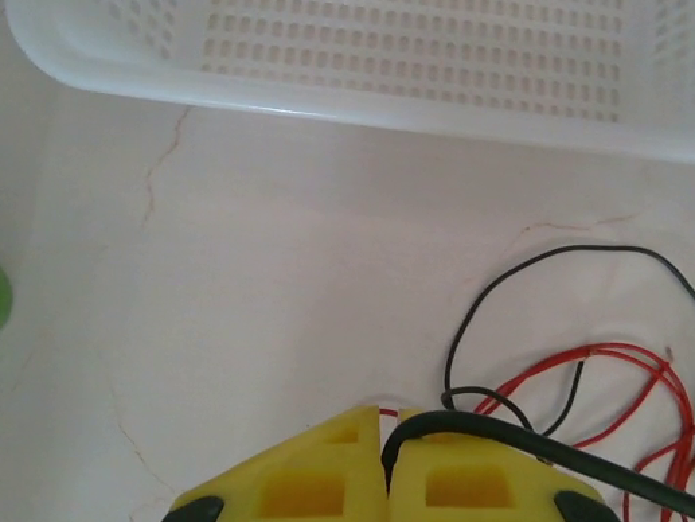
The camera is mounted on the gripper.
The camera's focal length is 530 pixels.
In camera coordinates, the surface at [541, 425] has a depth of 30.0 centimeters.
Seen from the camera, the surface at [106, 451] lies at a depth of 29.9 centimeters.
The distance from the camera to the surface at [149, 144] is 31.3 centimeters.
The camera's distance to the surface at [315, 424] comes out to 29.8 centimeters.
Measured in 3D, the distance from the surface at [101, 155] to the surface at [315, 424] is 19.7 centimeters.
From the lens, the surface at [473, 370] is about 30.3 centimeters away.
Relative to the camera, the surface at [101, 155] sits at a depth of 31.3 centimeters.
